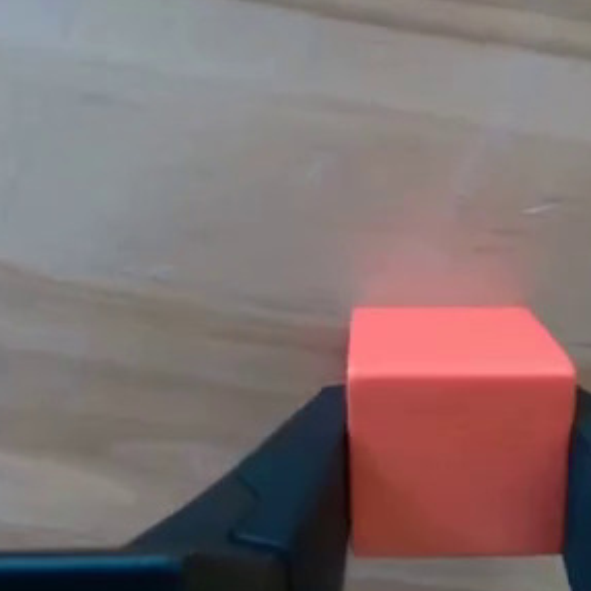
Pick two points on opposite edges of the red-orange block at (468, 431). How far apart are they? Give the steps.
Physical size ≈ 2.9 cm
Edges: (349, 431), (569, 431)
Size in pixels = 569 - 349 = 220 px
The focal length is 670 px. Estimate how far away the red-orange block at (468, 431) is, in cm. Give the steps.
Depth = focal length * physical size / size in pixels = 670 * 2.9 / 220 = 8.8 cm
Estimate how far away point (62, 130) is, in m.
0.113
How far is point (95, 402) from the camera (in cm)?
12.7
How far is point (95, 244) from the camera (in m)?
0.119
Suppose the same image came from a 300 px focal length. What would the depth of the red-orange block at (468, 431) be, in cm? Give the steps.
Depth = focal length * physical size / size in pixels = 300 * 2.9 / 220 = 4.0 cm
